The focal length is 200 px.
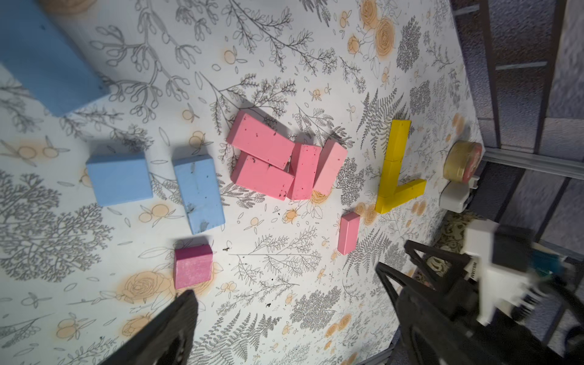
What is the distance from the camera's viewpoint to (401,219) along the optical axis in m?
0.45

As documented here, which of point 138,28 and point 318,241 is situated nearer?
point 138,28

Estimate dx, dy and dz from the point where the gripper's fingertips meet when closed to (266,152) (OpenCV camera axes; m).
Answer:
(-0.027, -0.076, 0.097)

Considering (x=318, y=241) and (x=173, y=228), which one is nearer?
(x=173, y=228)

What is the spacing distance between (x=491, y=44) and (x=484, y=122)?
0.941ft

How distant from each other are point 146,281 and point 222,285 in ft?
0.24

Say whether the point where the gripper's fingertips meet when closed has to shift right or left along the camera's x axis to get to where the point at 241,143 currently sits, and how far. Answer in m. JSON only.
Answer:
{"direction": "left", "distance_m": 0.046}

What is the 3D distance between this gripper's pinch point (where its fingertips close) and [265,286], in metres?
0.19

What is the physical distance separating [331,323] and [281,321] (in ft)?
0.49

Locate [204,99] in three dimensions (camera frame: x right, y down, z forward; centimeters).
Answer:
(-7.2, -6.0, 16.3)

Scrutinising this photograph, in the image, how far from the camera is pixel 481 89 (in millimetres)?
490

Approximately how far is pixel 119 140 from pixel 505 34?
0.58 meters

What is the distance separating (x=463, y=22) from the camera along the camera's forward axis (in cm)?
36.9

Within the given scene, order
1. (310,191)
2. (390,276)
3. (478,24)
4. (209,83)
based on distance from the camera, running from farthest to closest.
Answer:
(478,24)
(390,276)
(310,191)
(209,83)

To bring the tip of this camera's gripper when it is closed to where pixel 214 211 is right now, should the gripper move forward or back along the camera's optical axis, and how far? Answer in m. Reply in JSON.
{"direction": "forward", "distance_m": 0.085}

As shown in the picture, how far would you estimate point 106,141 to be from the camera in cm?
13.7

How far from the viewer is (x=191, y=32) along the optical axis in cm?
14.5

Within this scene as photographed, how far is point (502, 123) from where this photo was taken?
564 millimetres

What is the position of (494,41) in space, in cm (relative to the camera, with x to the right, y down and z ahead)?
(36.7, -24.2, 37.7)

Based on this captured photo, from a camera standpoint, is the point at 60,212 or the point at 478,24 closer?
the point at 60,212

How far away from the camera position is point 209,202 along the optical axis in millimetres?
175

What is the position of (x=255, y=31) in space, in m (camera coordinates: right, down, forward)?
(-0.033, -0.115, 0.169)

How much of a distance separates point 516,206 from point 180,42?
930 mm

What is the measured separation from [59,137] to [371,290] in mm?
543

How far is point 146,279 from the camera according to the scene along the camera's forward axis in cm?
17.8

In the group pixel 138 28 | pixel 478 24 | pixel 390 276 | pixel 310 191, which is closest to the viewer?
pixel 138 28

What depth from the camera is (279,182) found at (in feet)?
0.69
